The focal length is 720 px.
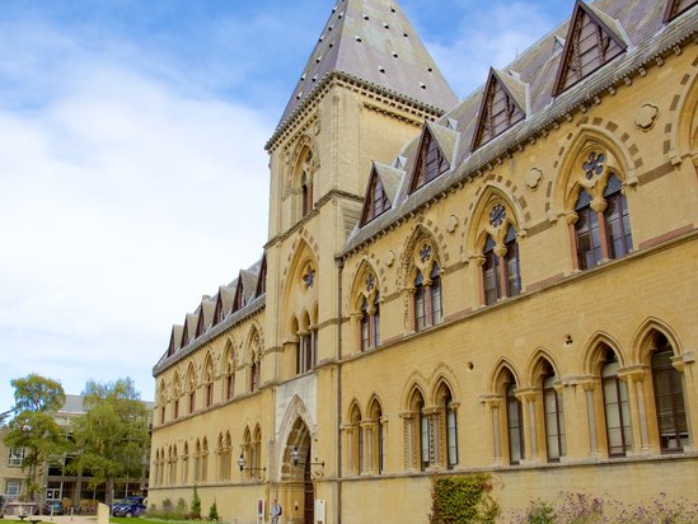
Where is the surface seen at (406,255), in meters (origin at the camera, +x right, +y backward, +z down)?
(2.00, -25.04, -0.24)

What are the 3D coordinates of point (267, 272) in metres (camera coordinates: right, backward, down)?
(-4.12, -36.43, 0.55)

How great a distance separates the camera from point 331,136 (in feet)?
105

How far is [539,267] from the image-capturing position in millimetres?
18972

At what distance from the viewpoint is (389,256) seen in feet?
85.7

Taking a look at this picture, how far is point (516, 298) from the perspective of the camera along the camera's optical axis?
63.5ft

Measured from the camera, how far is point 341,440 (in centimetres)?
2746

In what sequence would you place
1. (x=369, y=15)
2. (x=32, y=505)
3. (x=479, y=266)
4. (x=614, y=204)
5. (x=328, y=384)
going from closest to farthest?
1. (x=614, y=204)
2. (x=479, y=266)
3. (x=328, y=384)
4. (x=369, y=15)
5. (x=32, y=505)

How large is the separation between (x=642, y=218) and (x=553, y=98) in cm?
544

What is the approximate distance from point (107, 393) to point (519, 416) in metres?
58.4

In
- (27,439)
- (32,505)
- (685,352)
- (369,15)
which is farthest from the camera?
(27,439)

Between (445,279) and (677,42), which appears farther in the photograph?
(445,279)

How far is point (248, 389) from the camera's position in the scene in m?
40.2

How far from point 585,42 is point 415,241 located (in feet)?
27.7

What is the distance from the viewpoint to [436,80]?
3681cm

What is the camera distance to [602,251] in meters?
17.4

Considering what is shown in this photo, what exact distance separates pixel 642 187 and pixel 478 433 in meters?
8.22

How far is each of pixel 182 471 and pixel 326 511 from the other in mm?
24434

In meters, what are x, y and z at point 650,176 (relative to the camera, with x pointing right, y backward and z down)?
(6.76, -16.14, -1.92)

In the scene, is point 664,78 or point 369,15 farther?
point 369,15

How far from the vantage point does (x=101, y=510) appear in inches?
1021

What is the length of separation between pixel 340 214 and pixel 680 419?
1805 centimetres

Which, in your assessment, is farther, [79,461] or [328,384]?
[79,461]
